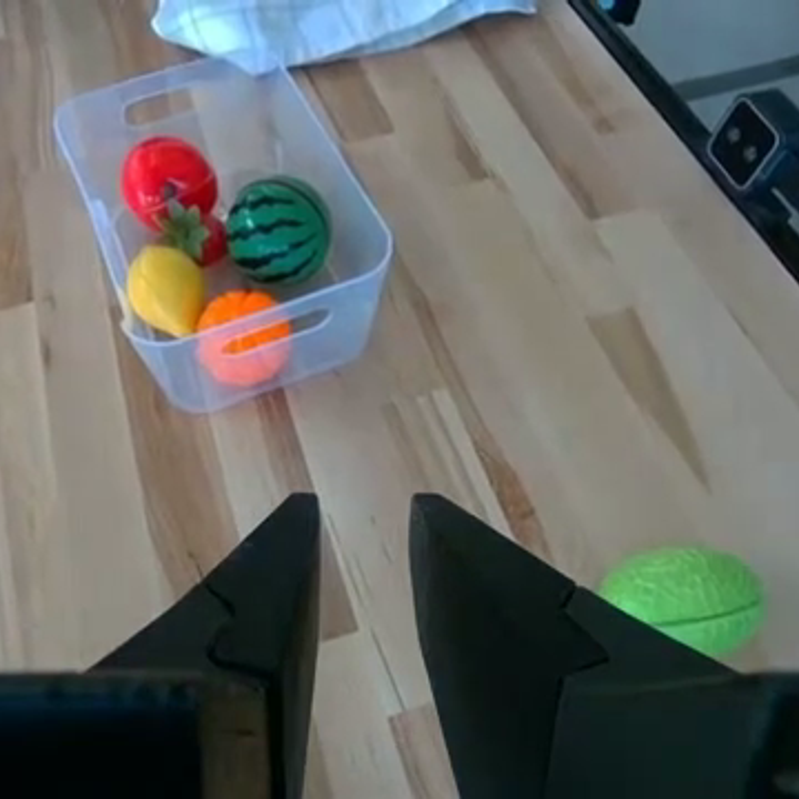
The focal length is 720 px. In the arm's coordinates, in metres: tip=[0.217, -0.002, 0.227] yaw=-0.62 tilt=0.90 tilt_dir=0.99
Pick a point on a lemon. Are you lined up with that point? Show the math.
Lemon: at (167, 285)
Going straight down, the gripper lands at: (370, 738)
Error right in the image ≈ -0.101 m
Error up in the image ≈ 0.220 m
Image right, in the arm's axes = (cos(yaw), sin(yaw)) = (cos(-0.62), sin(-0.62)) = (0.814, -0.581)
Image up, in the arm's axes = (-sin(yaw), cos(yaw)) = (0.581, 0.814)
Move = error right × image right + error up × image up = -0.101 × (0.814, -0.581) + 0.220 × (0.581, 0.814) = (0.046, 0.238) m
New position = tip + move = (0.217, -0.002) + (0.046, 0.238) = (0.263, 0.236) m
Length of the move = √(0.046² + 0.238²) = 0.242 m
Lined up (within 0.02 m)? 0.242 ≥ 0.02, so no
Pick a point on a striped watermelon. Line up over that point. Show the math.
Striped watermelon: at (278, 229)
Going straight down, the gripper lands at: (370, 738)
Error right in the image ≈ -0.039 m
Error up in the image ≈ 0.250 m
Image right, in the arm's axes = (cos(yaw), sin(yaw)) = (cos(-0.62), sin(-0.62)) = (0.814, -0.581)
Image up, in the arm's axes = (-sin(yaw), cos(yaw)) = (0.581, 0.814)
Move = error right × image right + error up × image up = -0.039 × (0.814, -0.581) + 0.250 × (0.581, 0.814) = (0.114, 0.226) m
New position = tip + move = (0.217, -0.002) + (0.114, 0.226) = (0.331, 0.224) m
Length of the move = √(0.114² + 0.226²) = 0.253 m
Lined up before the move (within 0.02 m)? 0.253 ≥ 0.02, so no
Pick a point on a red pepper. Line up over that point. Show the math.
Red pepper: at (167, 178)
Going straight down, the gripper lands at: (370, 738)
Error right in the image ≈ -0.108 m
Error up in the image ≈ 0.301 m
Image right, in the arm's axes = (cos(yaw), sin(yaw)) = (cos(-0.62), sin(-0.62)) = (0.814, -0.581)
Image up, in the arm's axes = (-sin(yaw), cos(yaw)) = (0.581, 0.814)
Move = error right × image right + error up × image up = -0.108 × (0.814, -0.581) + 0.301 × (0.581, 0.814) = (0.087, 0.308) m
New position = tip + move = (0.217, -0.002) + (0.087, 0.308) = (0.304, 0.306) m
Length of the move = √(0.087² + 0.308²) = 0.320 m
Lined up before the move (within 0.02 m)? 0.320 ≥ 0.02, so no
